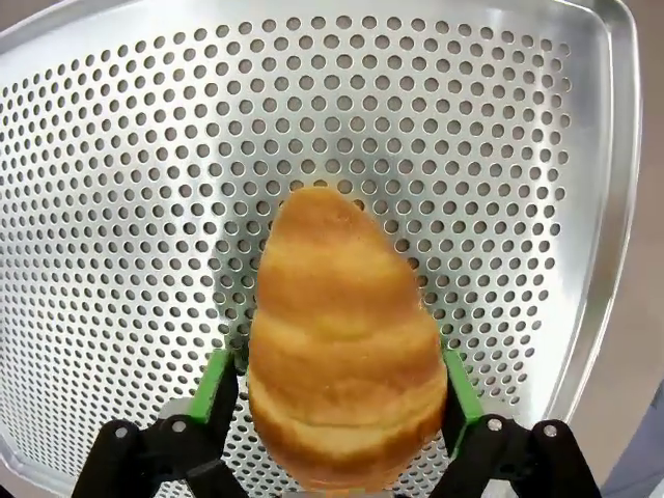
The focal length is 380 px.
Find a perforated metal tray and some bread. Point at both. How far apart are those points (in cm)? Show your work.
Perforated metal tray: pixel (162, 121), depth ≈ 11.8 cm
Bread: pixel (349, 374), depth ≈ 9.9 cm
Difference across the image ≈ 10.3 cm
Depth difference = 11.8 - 9.9 = 1.9 cm
Straight-line distance = sqrt(difference across the image^2 + depth difference^2) = sqrt(10.3^2 + 1.9^2) = 10.5 cm
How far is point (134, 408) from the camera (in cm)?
16.2
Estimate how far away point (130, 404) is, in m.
0.163
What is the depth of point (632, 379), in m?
0.152
